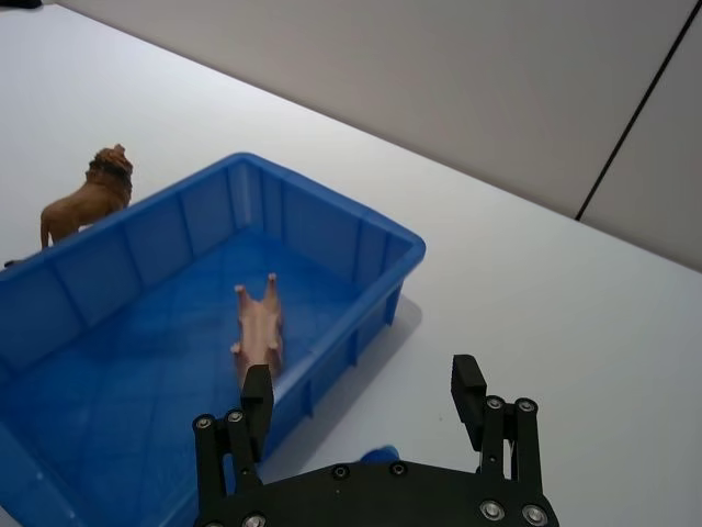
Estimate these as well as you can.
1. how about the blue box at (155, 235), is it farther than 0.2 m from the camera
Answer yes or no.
Yes
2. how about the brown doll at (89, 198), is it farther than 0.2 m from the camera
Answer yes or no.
Yes
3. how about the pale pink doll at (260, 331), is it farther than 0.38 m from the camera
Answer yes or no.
No
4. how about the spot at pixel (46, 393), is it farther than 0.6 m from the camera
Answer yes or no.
No
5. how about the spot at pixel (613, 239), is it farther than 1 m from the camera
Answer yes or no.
No
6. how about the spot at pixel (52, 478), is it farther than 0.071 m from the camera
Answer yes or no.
Yes
